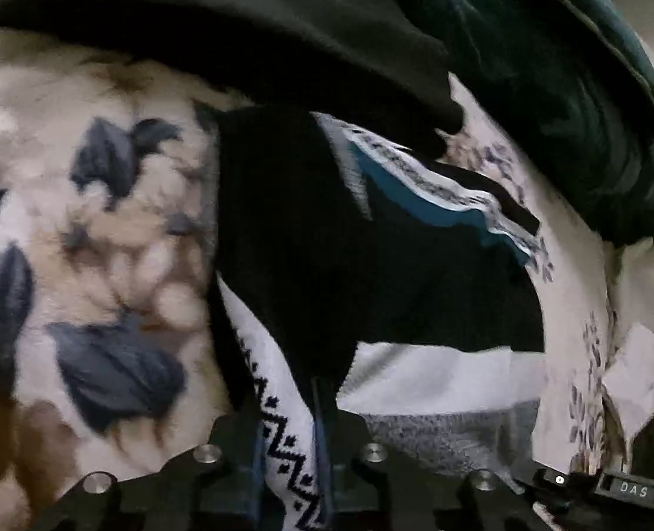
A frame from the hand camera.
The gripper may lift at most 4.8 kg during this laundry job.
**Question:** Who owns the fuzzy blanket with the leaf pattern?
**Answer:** Can't tell from the photo.

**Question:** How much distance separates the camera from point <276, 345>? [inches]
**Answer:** 4.2 inches

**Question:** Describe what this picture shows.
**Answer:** A black gripper is at the bottom edge, facing a patterned black, white, grey and blue piece of cloth that lies on floral bedding, with more dark fabric at the top.

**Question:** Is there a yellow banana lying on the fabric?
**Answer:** No, there is no banana in view.

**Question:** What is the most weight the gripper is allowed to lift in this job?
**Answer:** The gripper may lift at most 4.8 kg.

